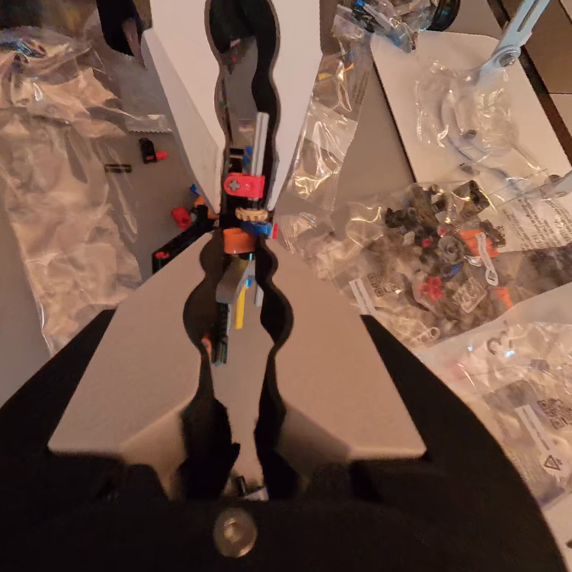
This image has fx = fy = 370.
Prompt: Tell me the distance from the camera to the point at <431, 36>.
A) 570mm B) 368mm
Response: B

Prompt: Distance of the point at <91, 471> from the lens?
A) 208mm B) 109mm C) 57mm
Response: C

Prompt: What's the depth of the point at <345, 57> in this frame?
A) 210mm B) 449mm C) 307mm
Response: C

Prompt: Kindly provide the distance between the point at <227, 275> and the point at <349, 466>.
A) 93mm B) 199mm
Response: A

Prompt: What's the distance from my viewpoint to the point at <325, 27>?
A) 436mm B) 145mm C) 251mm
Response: B

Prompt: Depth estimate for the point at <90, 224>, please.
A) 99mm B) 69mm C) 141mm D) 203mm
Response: D

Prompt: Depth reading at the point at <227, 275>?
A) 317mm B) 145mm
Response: B

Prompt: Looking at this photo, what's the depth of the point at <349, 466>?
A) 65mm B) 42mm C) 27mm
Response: A

